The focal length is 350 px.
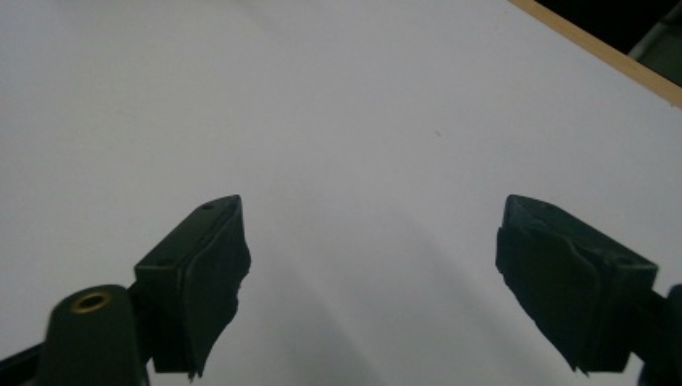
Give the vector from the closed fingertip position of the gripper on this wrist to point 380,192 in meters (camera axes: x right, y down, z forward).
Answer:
(0.013, -0.007, 0.081)

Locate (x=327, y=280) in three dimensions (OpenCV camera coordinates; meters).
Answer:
(-0.006, 0.040, 0.159)

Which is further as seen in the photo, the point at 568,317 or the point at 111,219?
the point at 111,219

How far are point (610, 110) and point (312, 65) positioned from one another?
0.242m

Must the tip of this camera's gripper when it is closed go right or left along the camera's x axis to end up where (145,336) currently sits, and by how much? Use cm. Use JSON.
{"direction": "left", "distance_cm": 4.6}

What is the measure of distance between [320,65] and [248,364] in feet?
0.649

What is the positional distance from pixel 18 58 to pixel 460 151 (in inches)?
10.72

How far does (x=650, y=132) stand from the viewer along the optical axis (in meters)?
0.273

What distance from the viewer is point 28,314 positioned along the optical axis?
0.130 m

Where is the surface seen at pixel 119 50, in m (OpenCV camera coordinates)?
(-0.143, -0.092, 0.224)

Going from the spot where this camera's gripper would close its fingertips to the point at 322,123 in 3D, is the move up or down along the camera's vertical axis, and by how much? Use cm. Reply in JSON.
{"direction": "up", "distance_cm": 5.0}

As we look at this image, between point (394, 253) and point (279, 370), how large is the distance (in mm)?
75

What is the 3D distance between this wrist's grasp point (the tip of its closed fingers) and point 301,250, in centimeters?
6.3

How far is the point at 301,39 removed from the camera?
0.872 ft

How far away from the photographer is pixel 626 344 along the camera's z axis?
0.218 ft

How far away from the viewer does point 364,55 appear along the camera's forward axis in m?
0.268

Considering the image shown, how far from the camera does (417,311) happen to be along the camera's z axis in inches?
6.22

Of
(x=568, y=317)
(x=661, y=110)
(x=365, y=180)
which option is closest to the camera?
(x=568, y=317)

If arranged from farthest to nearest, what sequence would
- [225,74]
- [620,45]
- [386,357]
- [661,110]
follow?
[620,45] > [661,110] > [225,74] > [386,357]

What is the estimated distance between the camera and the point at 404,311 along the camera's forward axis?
157 mm

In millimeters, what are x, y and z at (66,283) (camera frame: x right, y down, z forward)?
(-109, 37, 139)

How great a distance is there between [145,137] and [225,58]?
0.274 feet

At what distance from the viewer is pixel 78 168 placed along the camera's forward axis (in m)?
0.170

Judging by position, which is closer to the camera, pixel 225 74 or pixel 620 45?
pixel 225 74

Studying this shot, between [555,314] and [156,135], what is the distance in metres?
0.194

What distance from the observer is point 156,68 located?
0.220 meters
